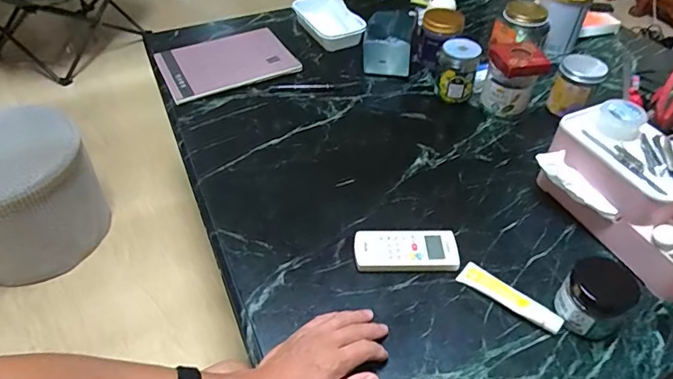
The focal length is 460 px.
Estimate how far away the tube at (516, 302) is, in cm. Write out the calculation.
Endpoints: (462, 270), (562, 326)
Actual span ≈ 14.0 cm
Span in the image = sqrt((562 - 462)^2 + (326 - 270)^2) = 115 px
Depth = focal length * actual span / span in the image = 460 * 14.0 / 115 = 56.0 cm
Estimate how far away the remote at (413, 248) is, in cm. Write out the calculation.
Endpoints: (354, 250), (458, 250)
Actual span ≈ 13.7 cm
Span in the image = 458 - 354 = 104 px
Depth = focal length * actual span / span in the image = 460 * 13.7 / 104 = 60.6 cm
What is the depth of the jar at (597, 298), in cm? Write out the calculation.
Endpoints: (620, 262), (573, 333)
Actual span ≈ 9.7 cm
Span in the image = sqrt((620 - 573)^2 + (333 - 262)^2) = 85 px
Depth = focal length * actual span / span in the image = 460 * 9.7 / 85 = 52.5 cm
